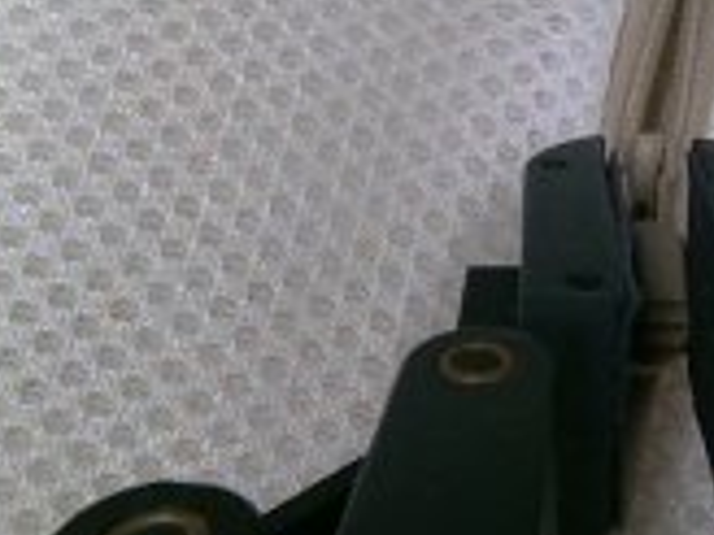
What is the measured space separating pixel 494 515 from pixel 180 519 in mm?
21

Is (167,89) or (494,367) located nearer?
(494,367)

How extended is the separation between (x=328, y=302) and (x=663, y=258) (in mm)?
41

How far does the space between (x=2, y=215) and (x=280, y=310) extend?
35 mm

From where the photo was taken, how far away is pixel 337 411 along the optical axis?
0.374ft

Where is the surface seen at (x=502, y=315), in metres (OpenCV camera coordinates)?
(0.014, 0.005, 0.089)

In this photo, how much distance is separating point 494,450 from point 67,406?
6.9cm

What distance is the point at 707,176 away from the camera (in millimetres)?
86

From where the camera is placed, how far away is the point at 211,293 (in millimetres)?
119

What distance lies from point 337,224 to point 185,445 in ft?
0.101

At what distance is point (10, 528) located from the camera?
0.382 ft

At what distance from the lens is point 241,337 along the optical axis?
4.65 inches

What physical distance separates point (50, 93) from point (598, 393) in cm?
8.4

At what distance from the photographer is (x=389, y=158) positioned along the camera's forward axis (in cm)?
12.2

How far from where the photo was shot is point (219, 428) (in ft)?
0.379

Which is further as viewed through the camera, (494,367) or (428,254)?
(428,254)

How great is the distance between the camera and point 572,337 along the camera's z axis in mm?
74

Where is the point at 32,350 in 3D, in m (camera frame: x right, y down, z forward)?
(-0.036, 0.009, 0.120)

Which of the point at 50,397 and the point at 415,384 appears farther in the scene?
the point at 50,397

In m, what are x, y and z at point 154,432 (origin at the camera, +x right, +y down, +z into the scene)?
(-0.022, 0.019, 0.116)

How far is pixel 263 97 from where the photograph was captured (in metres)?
0.125
